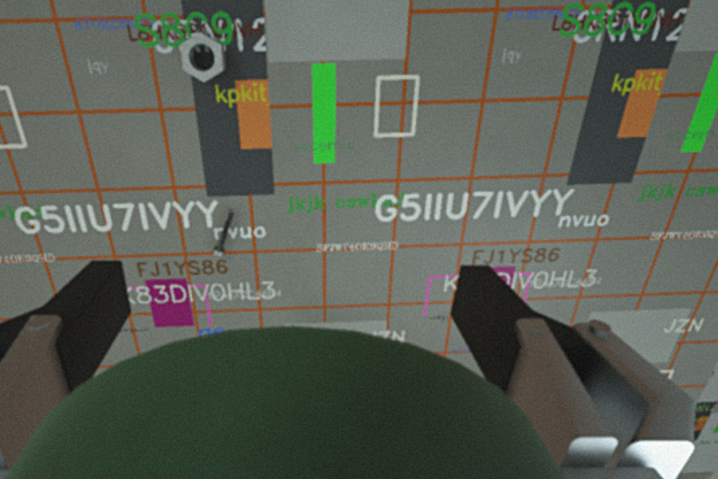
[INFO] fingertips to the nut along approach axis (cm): 7.6
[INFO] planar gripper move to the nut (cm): left 4.1, up 6.0
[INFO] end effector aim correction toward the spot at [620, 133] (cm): right 15.3, up 2.9
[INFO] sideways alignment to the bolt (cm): left 3.5
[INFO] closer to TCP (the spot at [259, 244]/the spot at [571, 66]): spot at [259, 244]
